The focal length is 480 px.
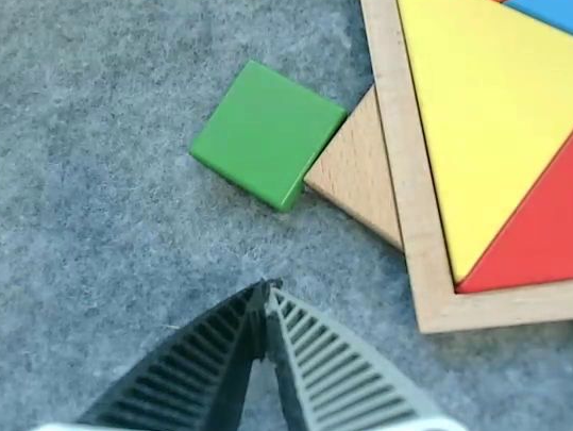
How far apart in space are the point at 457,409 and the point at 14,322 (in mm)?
143

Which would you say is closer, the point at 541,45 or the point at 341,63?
the point at 541,45

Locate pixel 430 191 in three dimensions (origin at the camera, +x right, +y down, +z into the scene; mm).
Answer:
(38, -6, 127)

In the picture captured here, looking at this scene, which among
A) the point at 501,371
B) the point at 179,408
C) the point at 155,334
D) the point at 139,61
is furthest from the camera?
the point at 139,61

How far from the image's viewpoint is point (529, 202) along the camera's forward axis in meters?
0.12

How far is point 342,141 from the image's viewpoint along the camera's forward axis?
0.446ft

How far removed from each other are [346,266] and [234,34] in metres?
0.09

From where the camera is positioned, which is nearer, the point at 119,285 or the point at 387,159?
the point at 387,159

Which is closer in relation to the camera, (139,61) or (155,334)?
(155,334)

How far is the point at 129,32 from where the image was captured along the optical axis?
175 mm

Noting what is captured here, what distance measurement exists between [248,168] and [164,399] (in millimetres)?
71

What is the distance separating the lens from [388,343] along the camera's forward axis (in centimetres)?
13.2

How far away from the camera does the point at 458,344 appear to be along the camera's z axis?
0.416 ft

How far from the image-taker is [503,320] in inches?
4.63

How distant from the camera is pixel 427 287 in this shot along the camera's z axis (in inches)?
4.85

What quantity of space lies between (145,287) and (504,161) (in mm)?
111

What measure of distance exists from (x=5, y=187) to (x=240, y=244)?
9.5 cm

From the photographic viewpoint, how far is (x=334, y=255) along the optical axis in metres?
0.14

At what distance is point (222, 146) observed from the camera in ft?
0.47

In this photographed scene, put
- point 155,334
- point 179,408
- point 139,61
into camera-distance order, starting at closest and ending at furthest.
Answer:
1. point 179,408
2. point 155,334
3. point 139,61

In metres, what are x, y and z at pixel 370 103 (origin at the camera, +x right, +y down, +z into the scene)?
(0.024, -0.031, 0.136)

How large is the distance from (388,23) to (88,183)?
110 millimetres

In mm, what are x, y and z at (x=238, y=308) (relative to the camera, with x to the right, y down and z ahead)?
(-12, 23, 120)
